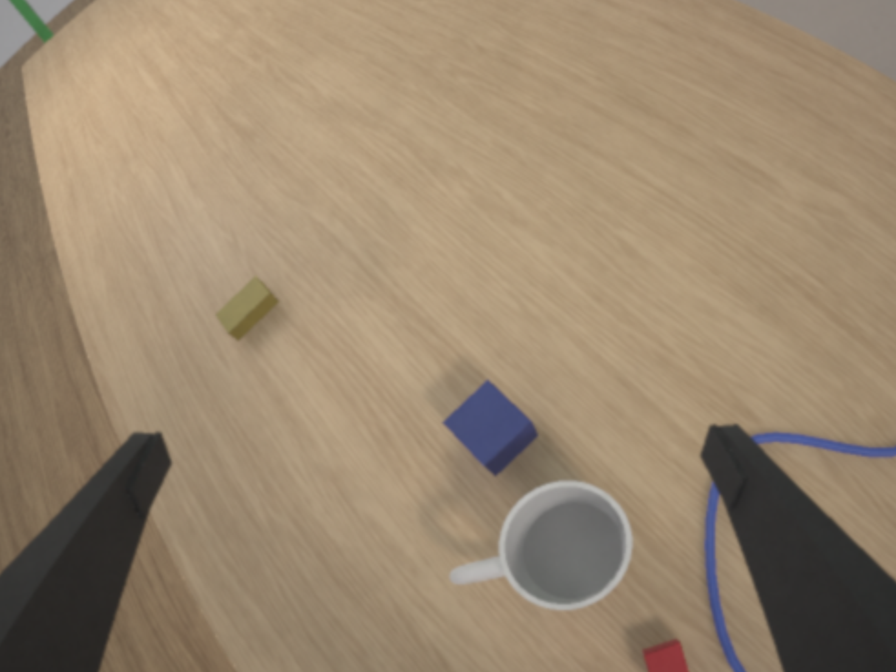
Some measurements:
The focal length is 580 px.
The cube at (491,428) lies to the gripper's right.
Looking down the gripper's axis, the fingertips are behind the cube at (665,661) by 0.06 m.
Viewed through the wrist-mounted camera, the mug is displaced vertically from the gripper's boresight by 0.23 m down.
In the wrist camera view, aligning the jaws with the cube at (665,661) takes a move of 0.13 m right and 0.24 m down.
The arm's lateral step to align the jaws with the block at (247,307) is 0.16 m left.
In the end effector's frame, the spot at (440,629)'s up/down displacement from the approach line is 0.28 m down.
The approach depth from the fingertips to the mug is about 0.15 m.
